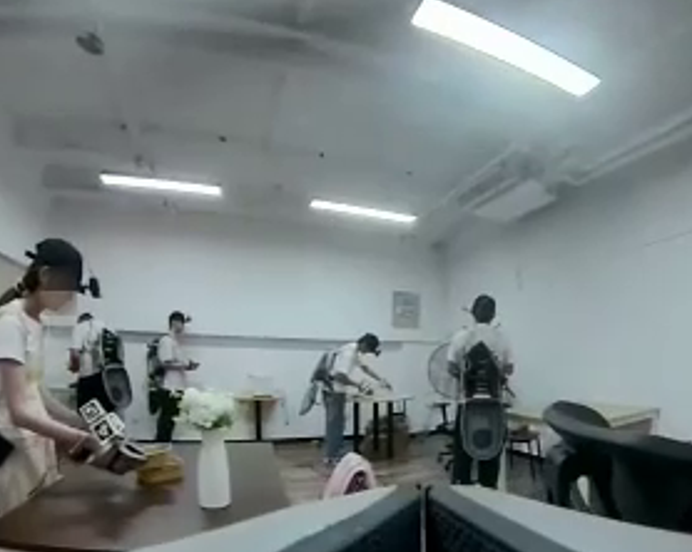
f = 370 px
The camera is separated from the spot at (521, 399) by 399 centimeters.
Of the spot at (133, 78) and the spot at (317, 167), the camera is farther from the spot at (317, 167).
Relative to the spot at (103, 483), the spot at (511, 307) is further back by 319 centimeters.
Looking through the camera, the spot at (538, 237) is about 407 centimeters away.
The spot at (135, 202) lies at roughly 508 centimeters from the camera.
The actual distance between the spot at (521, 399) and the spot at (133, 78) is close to 531 centimeters.
